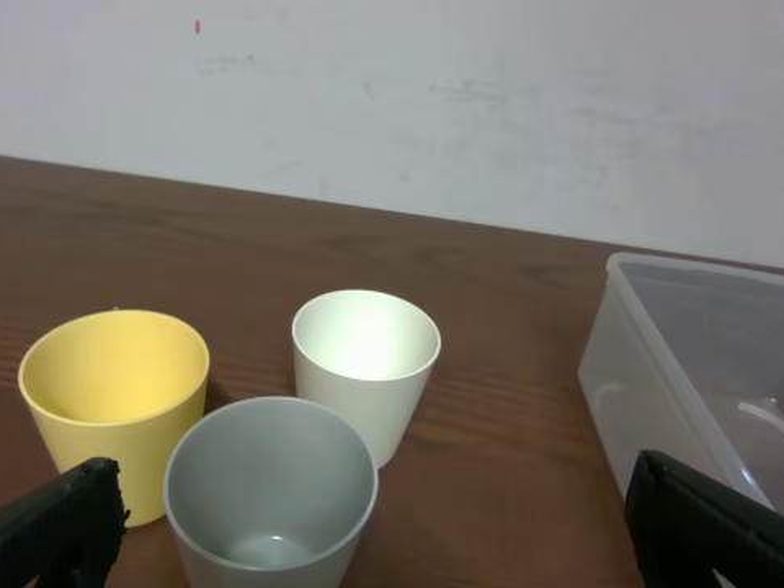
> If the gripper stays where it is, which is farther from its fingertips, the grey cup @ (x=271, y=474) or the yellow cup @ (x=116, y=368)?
The yellow cup
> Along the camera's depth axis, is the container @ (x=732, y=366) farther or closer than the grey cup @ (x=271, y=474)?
Farther
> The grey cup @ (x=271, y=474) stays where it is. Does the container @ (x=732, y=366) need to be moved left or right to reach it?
Left
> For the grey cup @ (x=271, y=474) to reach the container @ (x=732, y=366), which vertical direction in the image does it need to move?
Up
